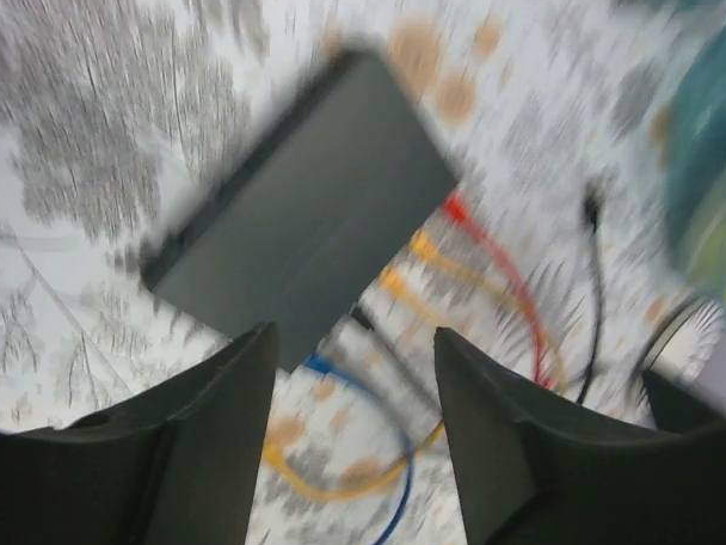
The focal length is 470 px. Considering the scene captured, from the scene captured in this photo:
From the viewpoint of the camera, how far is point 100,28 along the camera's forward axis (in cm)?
18.7

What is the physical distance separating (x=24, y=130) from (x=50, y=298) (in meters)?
0.076

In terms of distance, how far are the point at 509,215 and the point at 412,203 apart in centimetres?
12.5

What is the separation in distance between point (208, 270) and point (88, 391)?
96mm

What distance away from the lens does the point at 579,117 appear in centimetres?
36.8

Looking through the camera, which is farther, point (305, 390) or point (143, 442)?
point (305, 390)

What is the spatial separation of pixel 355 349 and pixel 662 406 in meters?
0.198

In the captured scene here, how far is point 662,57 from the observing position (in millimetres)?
391

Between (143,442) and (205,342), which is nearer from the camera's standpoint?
(143,442)

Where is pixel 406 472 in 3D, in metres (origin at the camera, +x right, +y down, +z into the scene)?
(0.042, 0.191, 0.443)

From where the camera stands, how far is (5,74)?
17.7 centimetres

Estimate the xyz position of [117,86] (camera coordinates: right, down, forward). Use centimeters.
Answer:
(-10.5, -7.9, 19.8)

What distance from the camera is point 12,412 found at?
227 millimetres

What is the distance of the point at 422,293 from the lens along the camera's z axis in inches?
13.85

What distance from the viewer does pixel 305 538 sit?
401mm

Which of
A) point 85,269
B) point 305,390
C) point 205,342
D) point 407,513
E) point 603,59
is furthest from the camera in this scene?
point 407,513

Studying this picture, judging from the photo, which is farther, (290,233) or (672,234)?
(672,234)

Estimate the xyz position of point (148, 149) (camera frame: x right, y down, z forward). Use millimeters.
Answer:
(-99, -56, 214)

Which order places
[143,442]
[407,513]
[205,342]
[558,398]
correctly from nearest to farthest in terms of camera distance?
[143,442]
[558,398]
[205,342]
[407,513]

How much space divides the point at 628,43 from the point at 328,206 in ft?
0.947

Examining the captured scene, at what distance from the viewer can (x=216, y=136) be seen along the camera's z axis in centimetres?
22.8

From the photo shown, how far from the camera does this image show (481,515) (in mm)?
92

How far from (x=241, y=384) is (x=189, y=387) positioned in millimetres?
17
